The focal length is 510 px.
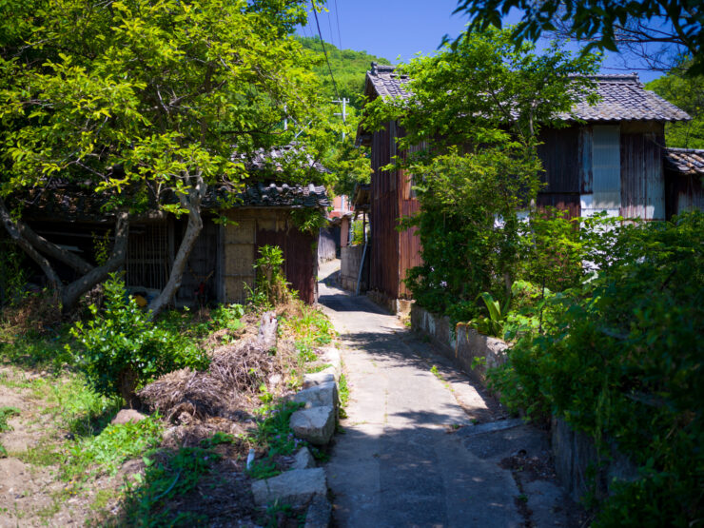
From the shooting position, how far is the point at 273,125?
425 inches

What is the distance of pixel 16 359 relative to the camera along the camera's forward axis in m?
8.00

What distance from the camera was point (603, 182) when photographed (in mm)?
14102

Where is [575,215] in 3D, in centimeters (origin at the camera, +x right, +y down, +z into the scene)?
(598, -130, 1377)

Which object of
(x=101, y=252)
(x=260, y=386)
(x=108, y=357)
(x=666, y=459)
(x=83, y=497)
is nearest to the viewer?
(x=666, y=459)

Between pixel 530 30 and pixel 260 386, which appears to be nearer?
pixel 530 30

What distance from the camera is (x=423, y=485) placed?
4.20 m

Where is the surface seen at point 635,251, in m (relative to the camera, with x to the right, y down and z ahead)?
(2.43, -0.11, 4.41)

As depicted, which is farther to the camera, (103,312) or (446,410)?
(103,312)

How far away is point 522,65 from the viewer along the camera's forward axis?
8523 mm

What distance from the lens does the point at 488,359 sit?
6.65 m

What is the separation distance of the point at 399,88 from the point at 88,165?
352 inches

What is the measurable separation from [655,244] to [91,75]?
24.3 feet

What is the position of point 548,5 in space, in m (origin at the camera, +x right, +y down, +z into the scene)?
(1.06, -1.40, 2.78)

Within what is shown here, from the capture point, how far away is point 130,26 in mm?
7309

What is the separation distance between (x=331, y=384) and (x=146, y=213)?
6421mm

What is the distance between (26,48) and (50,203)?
114 inches

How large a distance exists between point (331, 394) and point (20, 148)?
601 cm

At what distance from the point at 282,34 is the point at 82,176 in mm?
4826

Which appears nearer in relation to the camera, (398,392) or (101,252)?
(398,392)

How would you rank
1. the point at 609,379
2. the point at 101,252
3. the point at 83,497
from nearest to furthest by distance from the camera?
the point at 609,379 → the point at 83,497 → the point at 101,252

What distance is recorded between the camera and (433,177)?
8312 millimetres

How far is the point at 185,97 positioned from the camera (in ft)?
28.0
